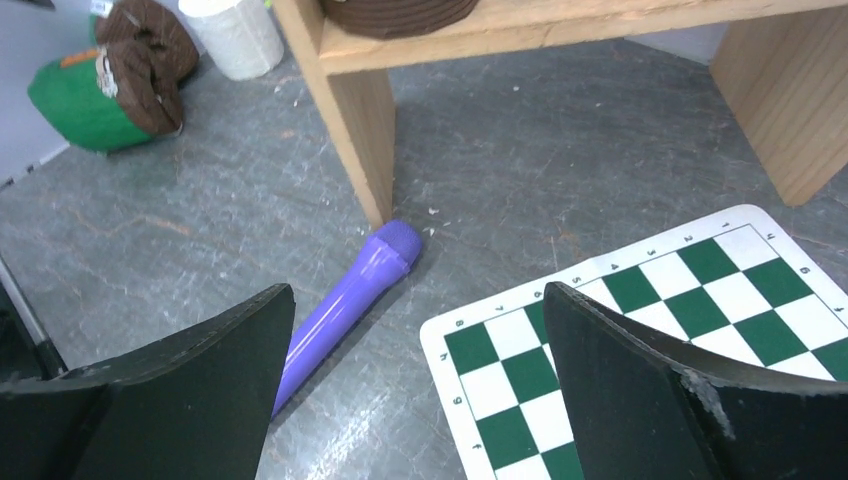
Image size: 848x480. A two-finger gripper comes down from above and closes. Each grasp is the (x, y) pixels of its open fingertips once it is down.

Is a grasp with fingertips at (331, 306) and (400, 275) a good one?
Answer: No

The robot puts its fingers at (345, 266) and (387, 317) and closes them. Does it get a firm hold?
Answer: Yes

